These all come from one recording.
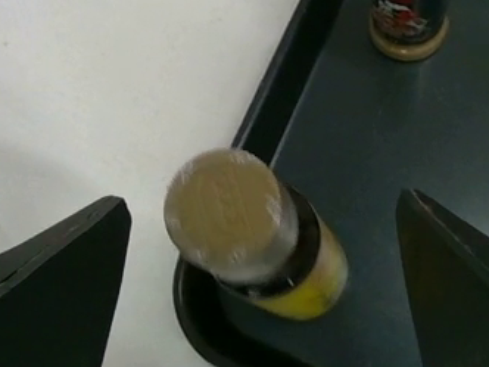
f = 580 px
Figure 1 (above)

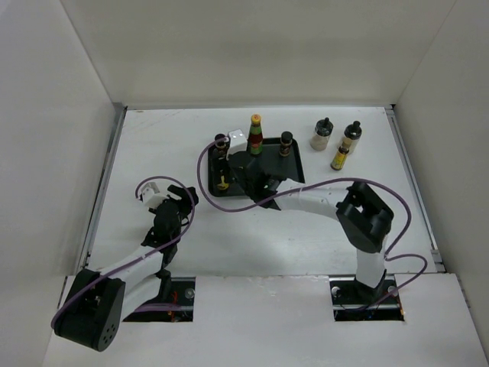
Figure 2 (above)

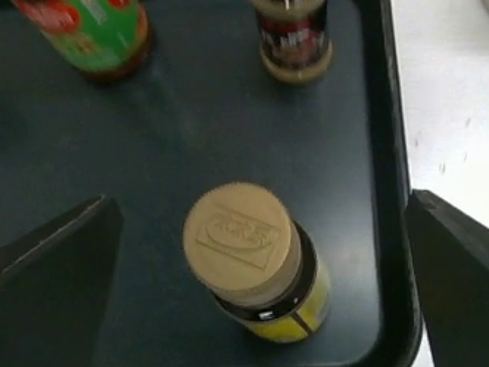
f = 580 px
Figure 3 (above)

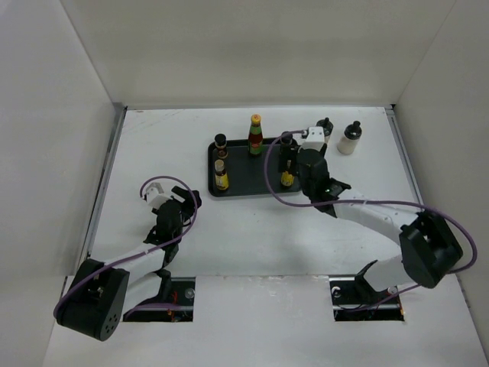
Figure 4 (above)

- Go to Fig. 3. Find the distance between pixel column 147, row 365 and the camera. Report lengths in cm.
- 29.1cm
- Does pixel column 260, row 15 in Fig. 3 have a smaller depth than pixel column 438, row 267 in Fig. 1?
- no
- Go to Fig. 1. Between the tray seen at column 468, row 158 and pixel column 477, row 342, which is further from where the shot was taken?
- the tray seen at column 468, row 158
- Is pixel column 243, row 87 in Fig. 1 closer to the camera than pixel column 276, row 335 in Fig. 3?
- no
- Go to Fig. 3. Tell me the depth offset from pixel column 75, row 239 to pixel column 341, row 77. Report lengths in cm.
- 19.6cm
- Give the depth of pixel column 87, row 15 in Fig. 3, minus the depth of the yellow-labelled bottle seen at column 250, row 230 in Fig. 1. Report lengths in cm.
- 14.6cm
